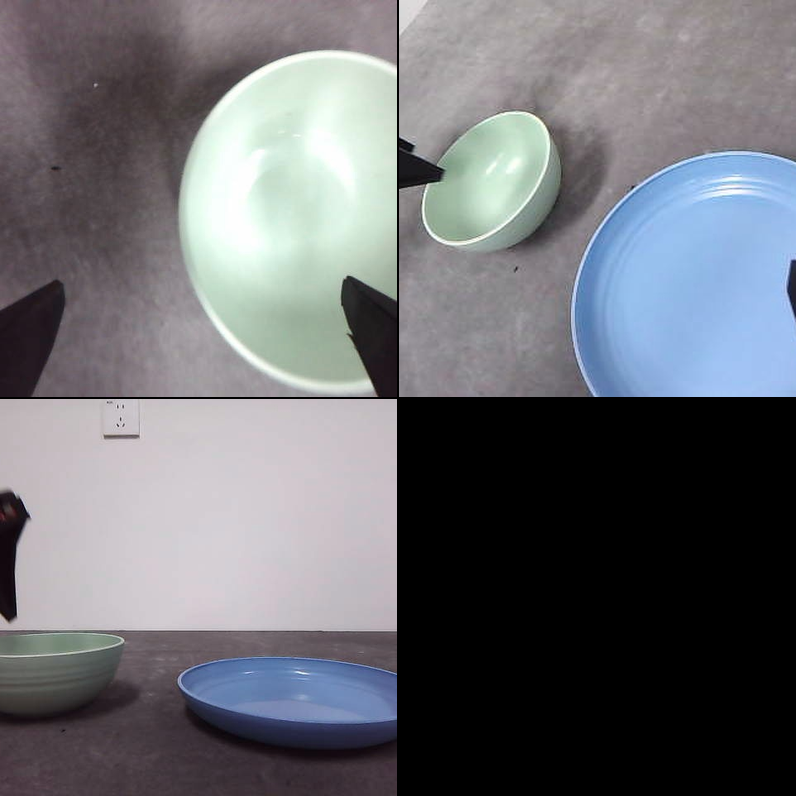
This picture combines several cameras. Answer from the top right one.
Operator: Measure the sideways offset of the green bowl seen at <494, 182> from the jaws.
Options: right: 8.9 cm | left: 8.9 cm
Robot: left: 8.9 cm
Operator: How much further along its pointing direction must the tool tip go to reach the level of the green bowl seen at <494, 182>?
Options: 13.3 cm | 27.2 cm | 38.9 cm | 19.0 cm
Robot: 38.9 cm
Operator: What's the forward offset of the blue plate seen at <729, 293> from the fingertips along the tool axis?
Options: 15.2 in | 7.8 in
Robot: 7.8 in
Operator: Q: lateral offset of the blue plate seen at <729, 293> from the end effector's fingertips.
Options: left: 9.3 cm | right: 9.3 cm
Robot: right: 9.3 cm
